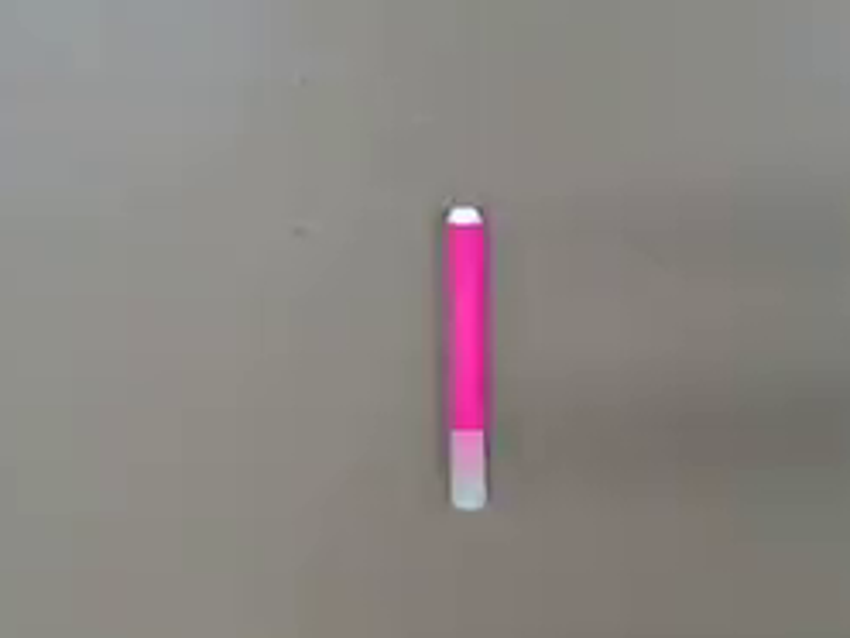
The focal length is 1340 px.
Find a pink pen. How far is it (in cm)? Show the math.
Position in the image: (464, 355)
Edges: (464, 207), (470, 509)
Span in the image = sqrt((470 - 464)**2 + (509 - 207)**2) = 302 px
True span ~ 13.4 cm
Depth = focal length * true span / span in the image = 1340 * 13.4 / 302 = 59.5 cm
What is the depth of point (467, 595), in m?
0.606
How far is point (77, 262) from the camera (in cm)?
58.1
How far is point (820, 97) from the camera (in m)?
0.573
